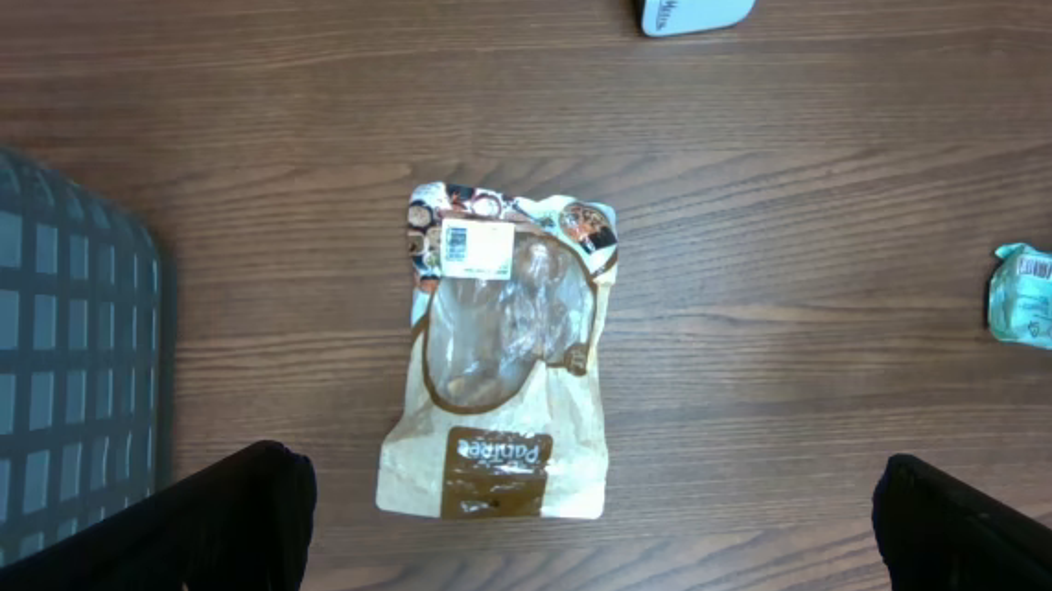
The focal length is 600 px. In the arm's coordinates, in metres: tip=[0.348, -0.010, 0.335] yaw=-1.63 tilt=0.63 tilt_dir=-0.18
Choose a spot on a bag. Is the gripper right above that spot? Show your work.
Bag: at (500, 358)
Going straight down, the gripper lands at: (548, 392)
Offset right in the picture ≈ -0.033 m
Offset up in the picture ≈ 0.023 m
Picture right, in the arm's axes = (cos(yaw), sin(yaw)) = (cos(-1.63), sin(-1.63)) = (-0.059, -0.998)
Picture up, in the arm's axes = (-sin(yaw), cos(yaw)) = (0.998, -0.059)
Move = offset right × picture right + offset up × picture up = -0.033 × (-0.059, -0.998) + 0.023 × (0.998, -0.059) = (0.025, 0.032) m
Target = tip + move = (0.348, -0.010) + (0.025, 0.032) = (0.373, 0.022) m
Length of the move = √(0.025² + 0.032²) = 0.041 m
Lined up (within 0.02 m)? 0.041 ≥ 0.02, so no
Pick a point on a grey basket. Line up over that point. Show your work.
Grey basket: at (74, 358)
Going straight down, the gripper lands at: (548, 392)
Offset right in the picture ≈ -0.244 m
Offset up in the picture ≈ 0.018 m
Picture right, in the arm's axes = (cos(yaw), sin(yaw)) = (cos(-1.63), sin(-1.63)) = (-0.059, -0.998)
Picture up, in the arm's axes = (-sin(yaw), cos(yaw)) = (0.998, -0.059)
Move = offset right × picture right + offset up × picture up = -0.244 × (-0.059, -0.998) + 0.018 × (0.998, -0.059) = (0.032, 0.242) m
Target = tip + move = (0.348, -0.010) + (0.032, 0.242) = (0.380, 0.232) m
Length of the move = √(0.032² + 0.242²) = 0.244 m
Lined up to begin with (within 0.02 m)? 0.244 ≥ 0.02, so no
